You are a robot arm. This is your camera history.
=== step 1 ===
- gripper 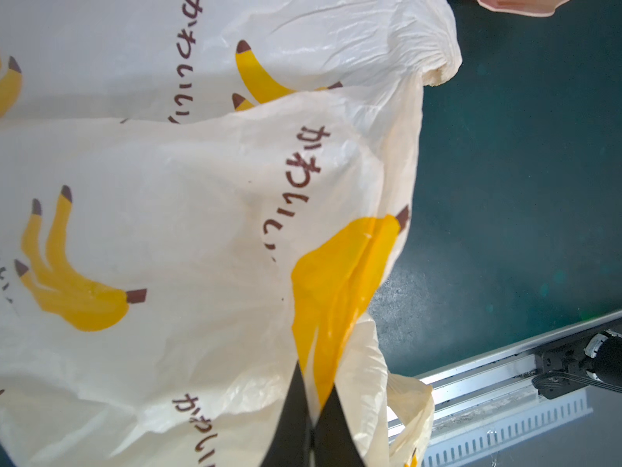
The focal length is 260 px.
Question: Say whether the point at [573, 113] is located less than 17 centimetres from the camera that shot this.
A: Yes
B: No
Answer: B: No

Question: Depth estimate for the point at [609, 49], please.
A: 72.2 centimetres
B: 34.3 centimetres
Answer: B: 34.3 centimetres

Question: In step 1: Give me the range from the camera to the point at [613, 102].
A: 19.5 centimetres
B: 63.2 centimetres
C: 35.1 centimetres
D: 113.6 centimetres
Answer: C: 35.1 centimetres

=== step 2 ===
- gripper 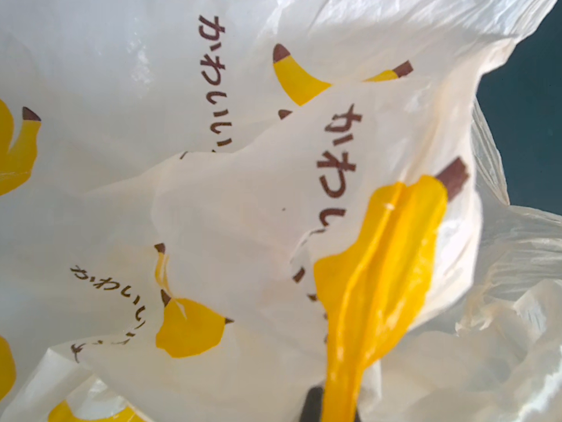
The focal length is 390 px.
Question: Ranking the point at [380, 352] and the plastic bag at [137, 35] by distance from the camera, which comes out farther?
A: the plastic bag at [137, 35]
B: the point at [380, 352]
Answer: A: the plastic bag at [137, 35]

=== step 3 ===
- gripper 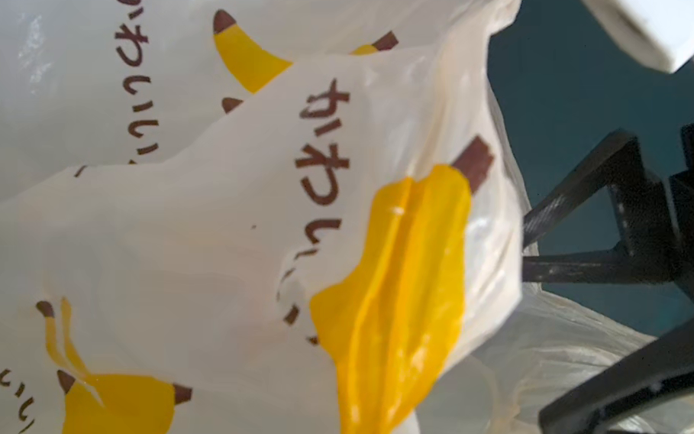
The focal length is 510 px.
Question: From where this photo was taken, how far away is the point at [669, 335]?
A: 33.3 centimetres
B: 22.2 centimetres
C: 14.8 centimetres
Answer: C: 14.8 centimetres

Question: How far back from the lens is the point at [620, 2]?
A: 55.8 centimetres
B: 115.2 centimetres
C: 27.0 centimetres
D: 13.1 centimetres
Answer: D: 13.1 centimetres

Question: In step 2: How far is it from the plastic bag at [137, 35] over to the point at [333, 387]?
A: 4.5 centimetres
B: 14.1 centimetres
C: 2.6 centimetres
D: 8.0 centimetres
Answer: B: 14.1 centimetres

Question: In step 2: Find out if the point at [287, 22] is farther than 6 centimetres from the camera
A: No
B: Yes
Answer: B: Yes

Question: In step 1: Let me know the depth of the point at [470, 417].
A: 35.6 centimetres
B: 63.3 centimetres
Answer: A: 35.6 centimetres

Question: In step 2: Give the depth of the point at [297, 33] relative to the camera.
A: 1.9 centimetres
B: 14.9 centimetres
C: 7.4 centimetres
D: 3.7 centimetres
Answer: B: 14.9 centimetres

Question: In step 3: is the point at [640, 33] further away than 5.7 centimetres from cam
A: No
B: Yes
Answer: B: Yes

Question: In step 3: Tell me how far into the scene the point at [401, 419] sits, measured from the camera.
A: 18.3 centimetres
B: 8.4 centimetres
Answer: B: 8.4 centimetres

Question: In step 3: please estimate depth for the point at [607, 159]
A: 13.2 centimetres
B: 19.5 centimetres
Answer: B: 19.5 centimetres

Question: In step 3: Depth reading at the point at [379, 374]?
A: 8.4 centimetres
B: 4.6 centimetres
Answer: A: 8.4 centimetres

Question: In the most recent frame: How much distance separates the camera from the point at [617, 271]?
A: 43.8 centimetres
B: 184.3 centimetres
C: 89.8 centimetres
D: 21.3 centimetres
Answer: D: 21.3 centimetres

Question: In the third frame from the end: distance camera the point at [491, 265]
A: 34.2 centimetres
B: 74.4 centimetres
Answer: A: 34.2 centimetres

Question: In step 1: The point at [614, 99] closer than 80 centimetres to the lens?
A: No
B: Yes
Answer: B: Yes

